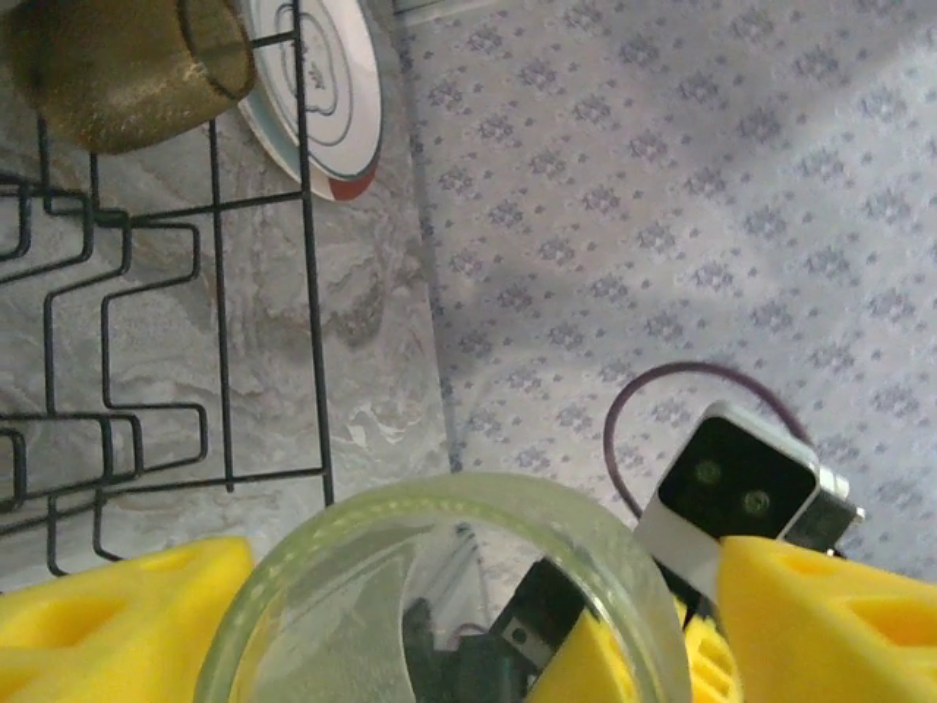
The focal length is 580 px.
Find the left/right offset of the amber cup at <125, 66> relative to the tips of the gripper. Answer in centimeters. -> Left 15.0cm
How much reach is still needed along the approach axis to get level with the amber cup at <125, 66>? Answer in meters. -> 0.195m
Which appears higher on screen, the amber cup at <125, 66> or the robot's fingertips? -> The amber cup at <125, 66>
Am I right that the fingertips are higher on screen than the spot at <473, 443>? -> No
